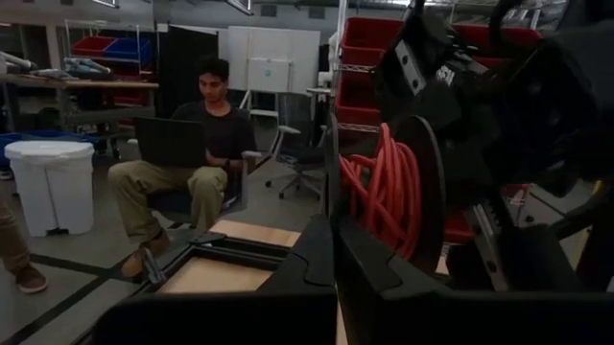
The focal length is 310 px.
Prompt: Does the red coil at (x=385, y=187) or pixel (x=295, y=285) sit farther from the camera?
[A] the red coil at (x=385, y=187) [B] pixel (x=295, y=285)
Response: A

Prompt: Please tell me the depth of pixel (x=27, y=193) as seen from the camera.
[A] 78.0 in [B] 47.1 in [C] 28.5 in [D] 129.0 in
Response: A

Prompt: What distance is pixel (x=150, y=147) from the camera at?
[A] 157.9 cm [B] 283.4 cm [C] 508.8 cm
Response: A

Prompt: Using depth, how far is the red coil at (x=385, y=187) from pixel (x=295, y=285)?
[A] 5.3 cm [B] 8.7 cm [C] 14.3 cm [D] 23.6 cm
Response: B

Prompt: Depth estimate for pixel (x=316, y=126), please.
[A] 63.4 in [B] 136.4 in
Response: B

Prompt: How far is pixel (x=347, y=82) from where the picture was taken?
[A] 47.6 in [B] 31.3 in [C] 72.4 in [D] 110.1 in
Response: C

